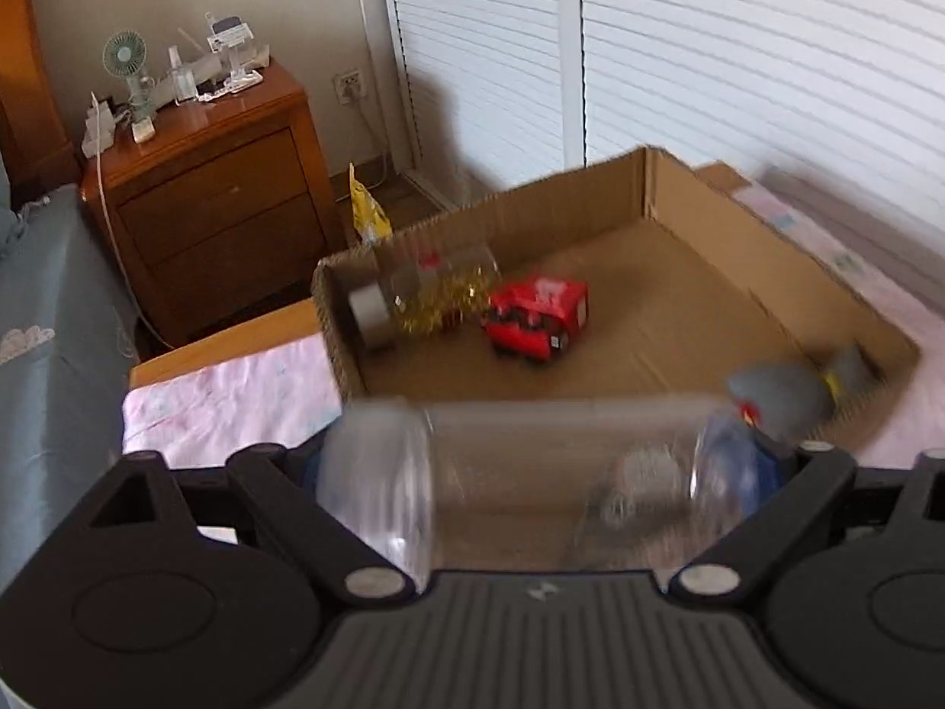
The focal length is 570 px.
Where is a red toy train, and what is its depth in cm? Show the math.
Pixel: (533, 317)
Opposite edges: (488, 311), (586, 324)
Size in the image = sqrt((586 - 488)^2 + (324 - 311)^2) = 99 px
Physical size ≈ 6.0 cm
Depth = focal length * physical size / size in the image = 570 * 6.0 / 99 = 34.5 cm
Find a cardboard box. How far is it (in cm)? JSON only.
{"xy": [699, 293], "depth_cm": 36.9}
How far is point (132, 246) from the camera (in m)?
0.871
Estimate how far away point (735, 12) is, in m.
0.529
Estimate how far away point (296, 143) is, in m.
1.008
